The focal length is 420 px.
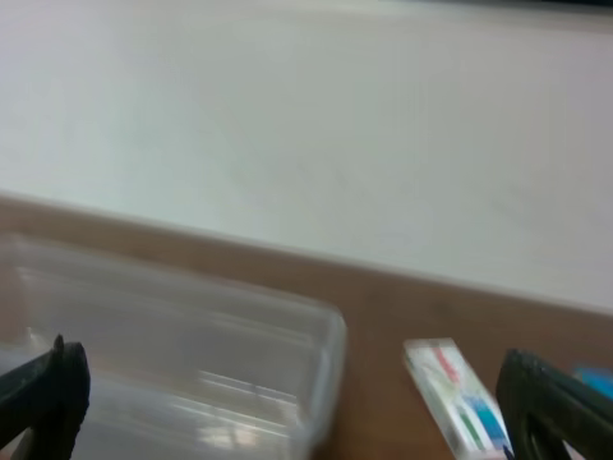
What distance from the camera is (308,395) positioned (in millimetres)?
357

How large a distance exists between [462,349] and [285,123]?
370mm

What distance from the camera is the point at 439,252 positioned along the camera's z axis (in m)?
0.609

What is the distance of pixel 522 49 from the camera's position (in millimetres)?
505

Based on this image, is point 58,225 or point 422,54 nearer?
point 422,54

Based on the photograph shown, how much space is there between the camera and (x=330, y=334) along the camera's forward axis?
0.320m

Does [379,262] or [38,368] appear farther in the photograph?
[379,262]

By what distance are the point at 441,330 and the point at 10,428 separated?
0.490 m

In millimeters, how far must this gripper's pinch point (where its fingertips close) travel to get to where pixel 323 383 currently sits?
192

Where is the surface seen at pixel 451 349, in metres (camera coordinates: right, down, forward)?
(0.145, 0.120, 0.421)

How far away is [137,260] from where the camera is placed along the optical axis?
0.570 metres

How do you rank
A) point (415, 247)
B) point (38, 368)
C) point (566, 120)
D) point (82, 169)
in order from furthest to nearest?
point (82, 169) → point (415, 247) → point (566, 120) → point (38, 368)

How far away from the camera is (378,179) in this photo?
589 mm

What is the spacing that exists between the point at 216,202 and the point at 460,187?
14.15 inches

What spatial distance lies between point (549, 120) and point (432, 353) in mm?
334

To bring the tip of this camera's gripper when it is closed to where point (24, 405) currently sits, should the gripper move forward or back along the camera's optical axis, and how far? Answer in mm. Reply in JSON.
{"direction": "back", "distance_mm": 23}

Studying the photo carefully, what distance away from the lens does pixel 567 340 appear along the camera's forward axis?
0.517 meters

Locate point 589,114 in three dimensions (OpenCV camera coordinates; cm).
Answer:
(34.7, -14.2, 51.6)

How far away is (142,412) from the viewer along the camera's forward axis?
23.6 cm

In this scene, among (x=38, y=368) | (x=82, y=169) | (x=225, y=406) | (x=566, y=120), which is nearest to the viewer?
(x=38, y=368)

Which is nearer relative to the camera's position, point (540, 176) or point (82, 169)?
point (540, 176)

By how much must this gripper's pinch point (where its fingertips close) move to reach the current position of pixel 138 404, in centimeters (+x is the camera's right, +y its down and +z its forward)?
(-9.3, 6.6, 13.9)

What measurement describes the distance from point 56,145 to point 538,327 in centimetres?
76.6

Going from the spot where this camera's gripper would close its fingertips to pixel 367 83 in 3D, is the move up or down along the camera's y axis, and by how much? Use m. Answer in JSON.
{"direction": "up", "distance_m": 0.228}

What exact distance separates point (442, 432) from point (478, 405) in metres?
0.038

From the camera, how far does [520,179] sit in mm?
555

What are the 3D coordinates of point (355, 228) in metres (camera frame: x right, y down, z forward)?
(0.073, -0.003, 0.619)
